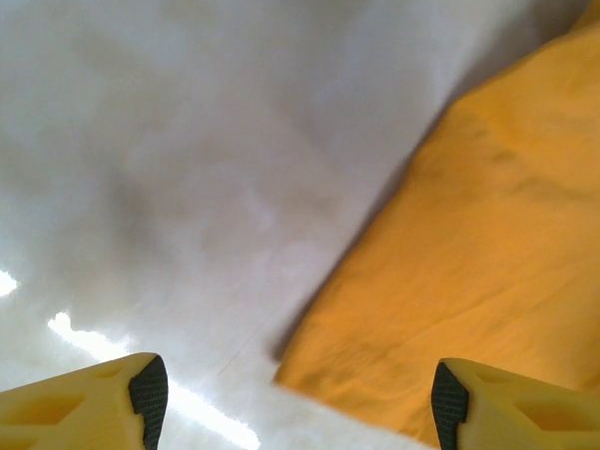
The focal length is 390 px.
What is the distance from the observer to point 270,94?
0.121 m

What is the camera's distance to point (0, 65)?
0.316 feet

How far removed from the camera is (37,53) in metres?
0.098

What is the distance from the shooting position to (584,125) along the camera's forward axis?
6.59 inches

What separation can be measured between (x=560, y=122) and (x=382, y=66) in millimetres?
86

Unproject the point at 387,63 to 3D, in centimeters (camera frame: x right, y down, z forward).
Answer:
(2.9, -5.4, 13.2)

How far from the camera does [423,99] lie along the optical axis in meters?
0.139

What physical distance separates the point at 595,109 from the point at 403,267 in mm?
107

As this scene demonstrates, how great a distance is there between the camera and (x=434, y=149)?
0.469 feet

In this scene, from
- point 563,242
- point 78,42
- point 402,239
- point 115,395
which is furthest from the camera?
point 563,242

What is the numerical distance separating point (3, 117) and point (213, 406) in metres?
0.110

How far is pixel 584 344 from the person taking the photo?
0.204 meters

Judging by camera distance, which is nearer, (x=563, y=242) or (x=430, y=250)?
(x=430, y=250)

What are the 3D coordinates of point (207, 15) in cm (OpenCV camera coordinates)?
(-2.6, -5.9, 11.0)

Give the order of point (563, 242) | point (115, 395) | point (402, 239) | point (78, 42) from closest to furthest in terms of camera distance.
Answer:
point (115, 395)
point (78, 42)
point (402, 239)
point (563, 242)

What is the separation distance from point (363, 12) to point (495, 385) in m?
0.112

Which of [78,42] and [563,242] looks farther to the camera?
[563,242]

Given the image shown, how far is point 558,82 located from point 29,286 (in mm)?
197

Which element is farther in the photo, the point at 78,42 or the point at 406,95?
the point at 406,95

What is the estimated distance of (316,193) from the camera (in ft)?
0.438

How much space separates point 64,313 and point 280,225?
0.231 ft

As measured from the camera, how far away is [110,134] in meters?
0.108

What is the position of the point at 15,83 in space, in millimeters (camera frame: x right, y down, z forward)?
(-72, -36, 98)
